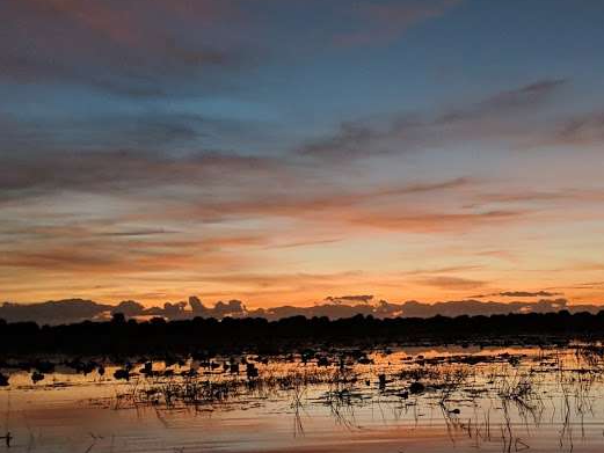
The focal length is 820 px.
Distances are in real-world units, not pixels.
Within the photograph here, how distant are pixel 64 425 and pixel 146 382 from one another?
903cm

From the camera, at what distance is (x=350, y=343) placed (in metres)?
53.5

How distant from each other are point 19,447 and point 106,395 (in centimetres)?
822

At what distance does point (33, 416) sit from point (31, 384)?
849 centimetres

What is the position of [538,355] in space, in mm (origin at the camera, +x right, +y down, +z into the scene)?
(11413, 6220, 38210)

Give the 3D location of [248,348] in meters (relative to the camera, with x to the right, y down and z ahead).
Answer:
(-3.02, 7.03, 47.32)

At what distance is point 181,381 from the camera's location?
27371mm

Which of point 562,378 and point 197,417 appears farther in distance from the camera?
point 562,378

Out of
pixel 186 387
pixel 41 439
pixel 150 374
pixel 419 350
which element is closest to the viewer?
pixel 41 439

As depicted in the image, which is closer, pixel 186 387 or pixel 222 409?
pixel 222 409

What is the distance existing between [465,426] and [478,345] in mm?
33108

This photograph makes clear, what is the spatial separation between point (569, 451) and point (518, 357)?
77.5 ft

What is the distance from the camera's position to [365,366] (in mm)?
32697

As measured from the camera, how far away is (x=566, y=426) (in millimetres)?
15899

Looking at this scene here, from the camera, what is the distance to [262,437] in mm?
16180

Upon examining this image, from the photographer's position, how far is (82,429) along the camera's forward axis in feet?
58.6

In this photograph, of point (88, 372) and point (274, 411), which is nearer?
point (274, 411)

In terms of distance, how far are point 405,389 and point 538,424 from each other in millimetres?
7454

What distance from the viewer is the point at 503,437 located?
15.0m

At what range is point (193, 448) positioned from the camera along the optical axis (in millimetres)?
15151

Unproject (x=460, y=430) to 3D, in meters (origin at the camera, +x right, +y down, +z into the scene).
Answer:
(3.20, 4.13, 16.05)

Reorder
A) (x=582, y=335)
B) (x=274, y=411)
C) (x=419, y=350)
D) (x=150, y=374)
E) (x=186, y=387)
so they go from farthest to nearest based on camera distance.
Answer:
(x=582, y=335), (x=419, y=350), (x=150, y=374), (x=186, y=387), (x=274, y=411)

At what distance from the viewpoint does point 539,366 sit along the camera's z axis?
101 ft
